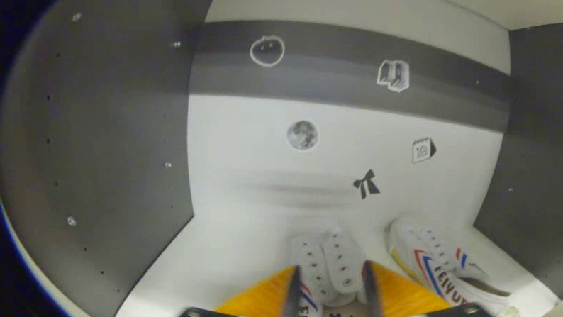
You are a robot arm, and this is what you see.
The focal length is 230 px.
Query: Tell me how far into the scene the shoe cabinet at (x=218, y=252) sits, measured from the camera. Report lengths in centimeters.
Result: Approximately 27.2 cm.
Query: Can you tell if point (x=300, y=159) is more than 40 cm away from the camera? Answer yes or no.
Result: no
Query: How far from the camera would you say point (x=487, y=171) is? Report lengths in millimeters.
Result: The camera is 279 mm from point (x=487, y=171).
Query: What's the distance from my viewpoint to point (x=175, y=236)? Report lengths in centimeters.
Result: Somewhere near 28.9 cm.
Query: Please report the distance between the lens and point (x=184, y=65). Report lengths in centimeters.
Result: Somewhere near 25.7 cm.
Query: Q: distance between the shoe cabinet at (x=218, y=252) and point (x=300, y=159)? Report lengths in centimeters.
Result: It comes to 18.1 cm.
